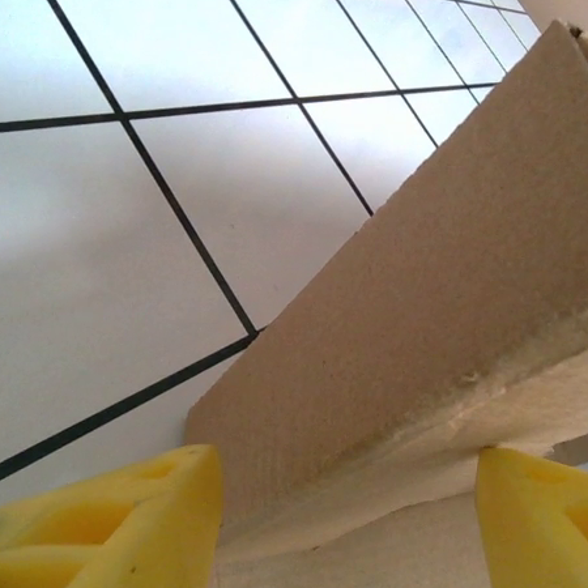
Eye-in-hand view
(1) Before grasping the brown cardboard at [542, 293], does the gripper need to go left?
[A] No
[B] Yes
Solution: [A]
